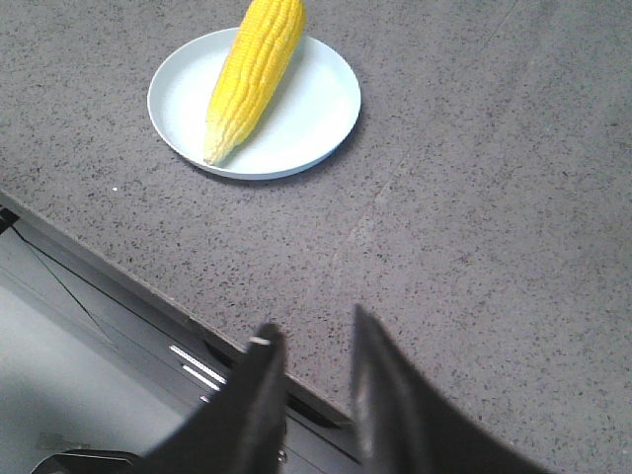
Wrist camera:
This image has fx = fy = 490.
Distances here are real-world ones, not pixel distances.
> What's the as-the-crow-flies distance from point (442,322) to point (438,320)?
3 mm
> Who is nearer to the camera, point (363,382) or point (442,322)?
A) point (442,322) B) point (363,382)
B
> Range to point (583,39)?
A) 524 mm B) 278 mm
A
